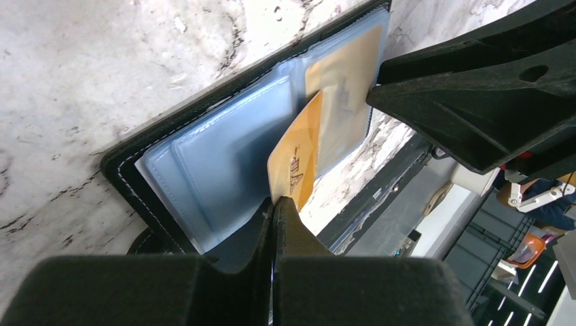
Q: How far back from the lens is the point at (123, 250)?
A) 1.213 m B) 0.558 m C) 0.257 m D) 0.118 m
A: D)
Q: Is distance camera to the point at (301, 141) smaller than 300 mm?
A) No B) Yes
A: B)
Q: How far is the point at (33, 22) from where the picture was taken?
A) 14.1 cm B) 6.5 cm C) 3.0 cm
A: B)
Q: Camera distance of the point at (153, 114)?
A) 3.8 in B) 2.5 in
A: A)
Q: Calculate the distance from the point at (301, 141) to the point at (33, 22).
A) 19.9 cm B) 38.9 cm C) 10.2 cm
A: C)
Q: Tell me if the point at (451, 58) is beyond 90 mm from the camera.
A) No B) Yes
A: B)
